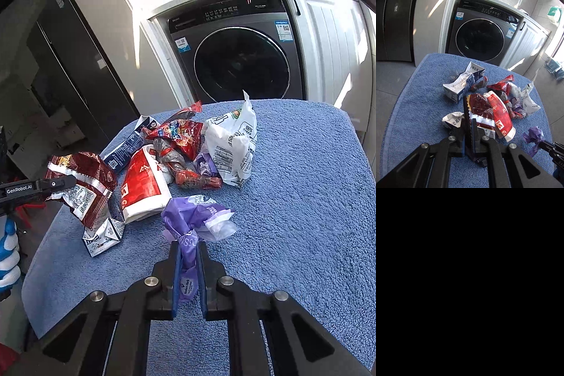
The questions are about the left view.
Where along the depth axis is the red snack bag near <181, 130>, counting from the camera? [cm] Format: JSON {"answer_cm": 26.9}
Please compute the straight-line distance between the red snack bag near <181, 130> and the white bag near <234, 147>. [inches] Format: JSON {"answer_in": 4.8}
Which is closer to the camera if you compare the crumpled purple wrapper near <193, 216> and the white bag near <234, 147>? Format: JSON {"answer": "crumpled purple wrapper"}
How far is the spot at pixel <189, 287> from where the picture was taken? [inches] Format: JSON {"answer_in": 4.8}
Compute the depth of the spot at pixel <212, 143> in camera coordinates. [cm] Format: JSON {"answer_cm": 20.1}
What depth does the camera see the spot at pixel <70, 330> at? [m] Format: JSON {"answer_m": 0.040}
